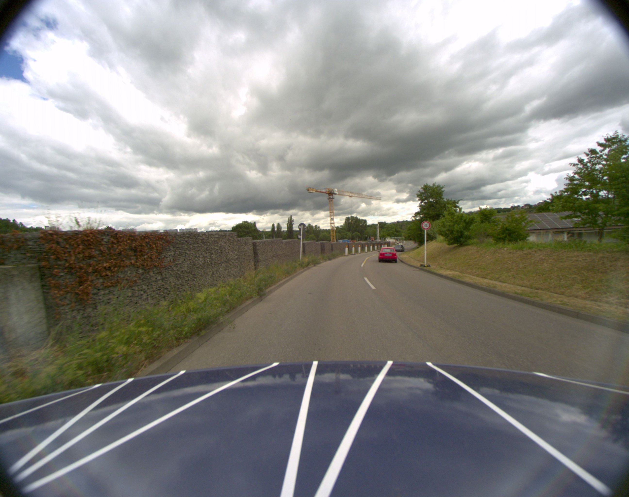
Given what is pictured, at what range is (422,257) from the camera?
21843 millimetres

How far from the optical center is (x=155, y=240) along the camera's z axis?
4807 mm

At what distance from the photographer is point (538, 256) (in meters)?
9.17

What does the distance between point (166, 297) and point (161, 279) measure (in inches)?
16.6

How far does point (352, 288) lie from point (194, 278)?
5.46m

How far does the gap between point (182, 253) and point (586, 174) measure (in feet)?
47.4

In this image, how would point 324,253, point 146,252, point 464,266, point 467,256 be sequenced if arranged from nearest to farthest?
point 146,252 < point 464,266 < point 467,256 < point 324,253

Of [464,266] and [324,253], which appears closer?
[464,266]

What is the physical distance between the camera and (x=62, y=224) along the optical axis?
11.2ft

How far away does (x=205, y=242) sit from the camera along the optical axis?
6510 millimetres

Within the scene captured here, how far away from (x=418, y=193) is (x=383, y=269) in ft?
125

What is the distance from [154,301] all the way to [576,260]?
12.7m

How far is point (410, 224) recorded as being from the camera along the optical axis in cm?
5770

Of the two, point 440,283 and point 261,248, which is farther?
point 261,248

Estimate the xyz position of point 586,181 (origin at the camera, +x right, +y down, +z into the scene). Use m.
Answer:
(10.33, -2.64, 8.44)

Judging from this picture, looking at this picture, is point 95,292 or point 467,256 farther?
point 467,256

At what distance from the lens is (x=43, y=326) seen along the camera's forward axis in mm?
2993

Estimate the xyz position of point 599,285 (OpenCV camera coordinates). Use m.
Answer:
(7.76, 0.93, 6.04)

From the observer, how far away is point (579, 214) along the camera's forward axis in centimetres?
867

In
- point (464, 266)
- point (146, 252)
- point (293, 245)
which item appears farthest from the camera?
point (293, 245)

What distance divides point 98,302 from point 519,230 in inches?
701

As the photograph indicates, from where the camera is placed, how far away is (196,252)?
611 cm

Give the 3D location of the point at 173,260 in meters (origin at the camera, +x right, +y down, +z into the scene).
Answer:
(-3.38, 0.22, 5.23)
